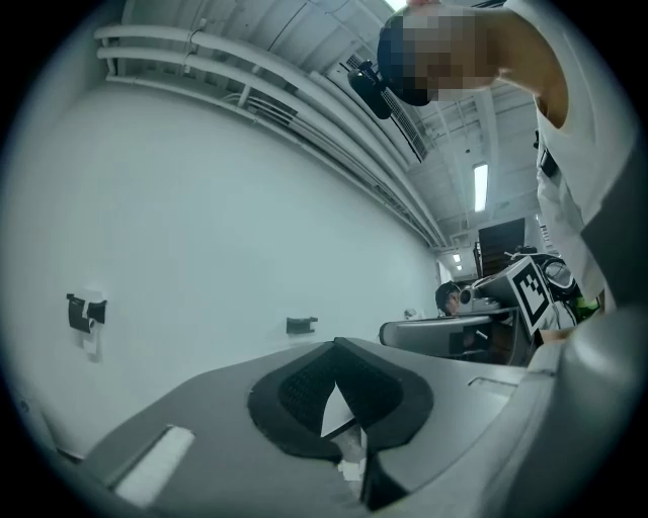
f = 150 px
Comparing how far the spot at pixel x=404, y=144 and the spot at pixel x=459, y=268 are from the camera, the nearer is the spot at pixel x=404, y=144.
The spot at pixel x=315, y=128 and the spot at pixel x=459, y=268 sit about 5.64 meters from each other.
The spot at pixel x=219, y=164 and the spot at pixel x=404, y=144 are 1.62 meters apart.
